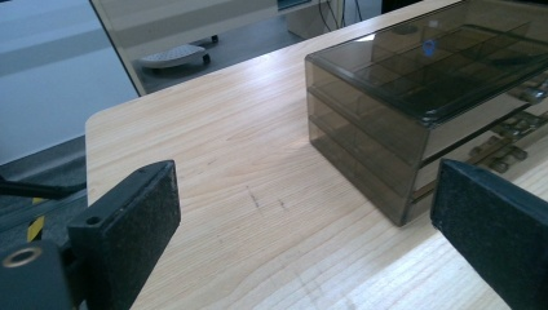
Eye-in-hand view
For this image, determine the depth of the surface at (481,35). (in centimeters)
about 31.4 cm

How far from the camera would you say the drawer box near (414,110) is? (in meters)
about 0.171 m

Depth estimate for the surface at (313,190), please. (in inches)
about 10.5 in

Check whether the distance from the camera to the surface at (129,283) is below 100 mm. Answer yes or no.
yes

